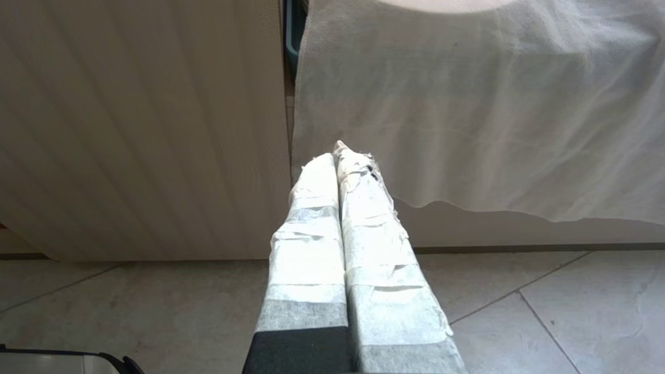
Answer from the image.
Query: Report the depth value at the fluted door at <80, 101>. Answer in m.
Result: 0.350 metres
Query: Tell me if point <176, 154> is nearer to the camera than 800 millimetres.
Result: yes
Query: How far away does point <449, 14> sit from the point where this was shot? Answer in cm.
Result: 33.7 centimetres
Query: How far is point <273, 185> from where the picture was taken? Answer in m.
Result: 0.486 metres
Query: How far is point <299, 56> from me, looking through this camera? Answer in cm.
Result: 35.1 centimetres
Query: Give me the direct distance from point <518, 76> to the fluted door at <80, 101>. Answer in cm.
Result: 38.4 centimetres
